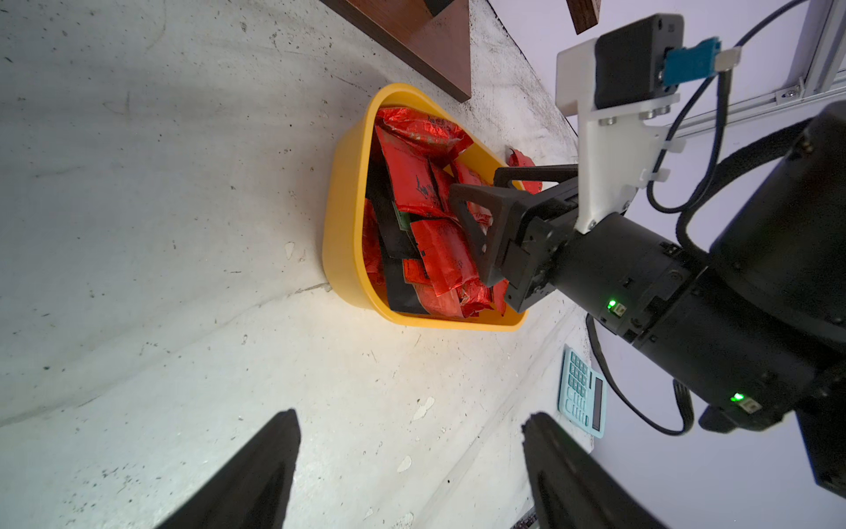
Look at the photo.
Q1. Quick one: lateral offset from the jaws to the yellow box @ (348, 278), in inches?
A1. left 1.7 inches

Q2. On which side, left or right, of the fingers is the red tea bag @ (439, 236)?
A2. right

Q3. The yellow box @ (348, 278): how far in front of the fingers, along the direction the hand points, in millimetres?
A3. ~102 millimetres

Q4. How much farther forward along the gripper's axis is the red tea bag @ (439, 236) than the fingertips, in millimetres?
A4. ~152 millimetres

